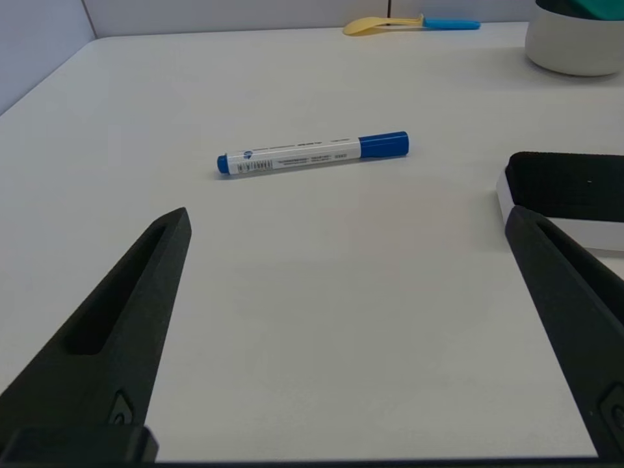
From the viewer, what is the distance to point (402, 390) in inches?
8.62

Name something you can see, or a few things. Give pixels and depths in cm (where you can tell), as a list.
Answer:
- saucepan (614, 6)
- bowl (588, 46): 43.2 cm

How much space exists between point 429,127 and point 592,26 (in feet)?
0.660

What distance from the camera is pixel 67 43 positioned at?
1.939 ft

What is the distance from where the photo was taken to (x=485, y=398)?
213 millimetres

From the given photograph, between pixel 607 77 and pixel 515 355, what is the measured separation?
15.78 inches

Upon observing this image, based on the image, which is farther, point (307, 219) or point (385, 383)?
point (307, 219)

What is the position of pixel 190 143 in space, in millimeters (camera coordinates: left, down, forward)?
(118, -87, 405)

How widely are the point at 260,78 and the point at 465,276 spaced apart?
35.9cm

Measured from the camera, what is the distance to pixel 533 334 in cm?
23.5

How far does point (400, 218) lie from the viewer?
1.021 feet

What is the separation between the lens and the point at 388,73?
502 millimetres

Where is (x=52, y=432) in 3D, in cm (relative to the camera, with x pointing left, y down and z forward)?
(4.0, 3.1, 6.5)

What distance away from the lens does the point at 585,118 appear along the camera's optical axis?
0.398 m

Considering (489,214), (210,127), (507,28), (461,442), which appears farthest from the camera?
(507,28)

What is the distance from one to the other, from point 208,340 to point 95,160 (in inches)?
9.54

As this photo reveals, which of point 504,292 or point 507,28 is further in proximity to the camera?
point 507,28

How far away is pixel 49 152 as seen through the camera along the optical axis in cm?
41.1
